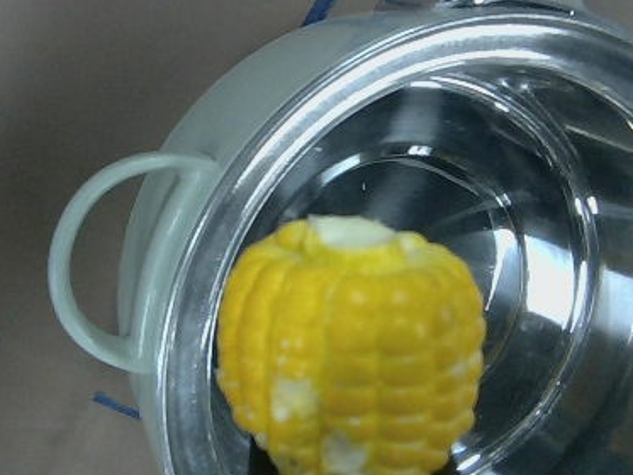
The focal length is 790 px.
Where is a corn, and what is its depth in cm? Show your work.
Position in the image: (352, 329)
Endpoints: (229, 405), (472, 405)
Span in pixels = 472 − 229 = 243 px
Actual span ≈ 4.1 cm
Distance = focal length × actual span / span in pixels = 790 × 4.1 / 243 = 13.3 cm
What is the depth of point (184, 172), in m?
0.24
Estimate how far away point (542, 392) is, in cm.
37.4
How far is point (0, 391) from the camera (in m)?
0.36
